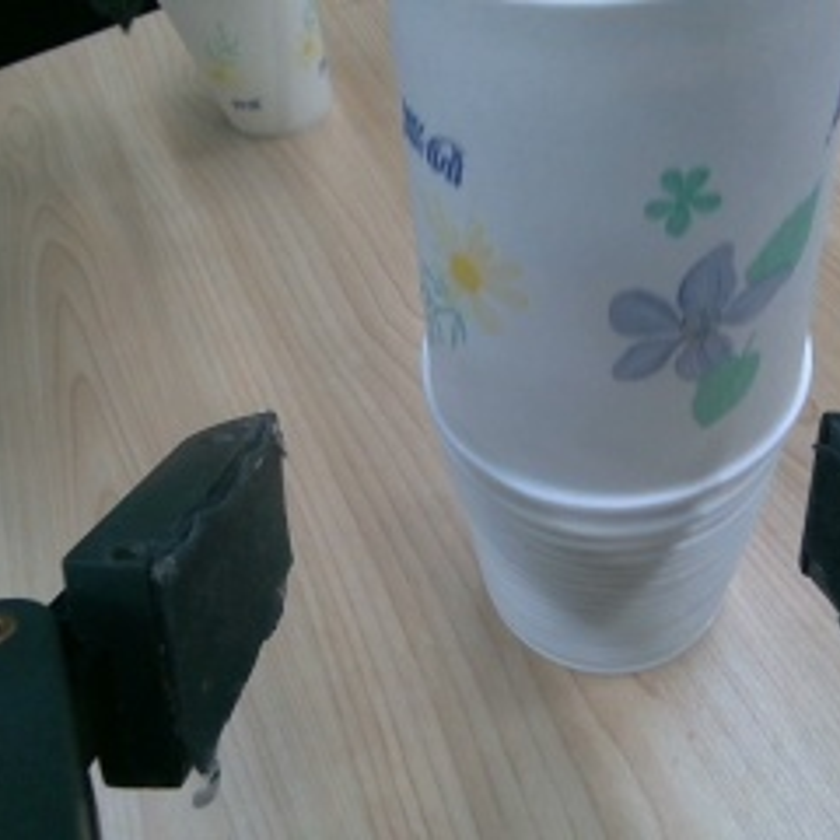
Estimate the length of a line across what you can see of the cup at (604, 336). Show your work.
True span ≈ 5.8 cm
Opposite edges: (428, 336), (806, 336)
Span in pixels = 806 - 428 = 378 px
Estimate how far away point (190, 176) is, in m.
0.358
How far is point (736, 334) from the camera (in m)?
0.104
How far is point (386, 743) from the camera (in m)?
0.209
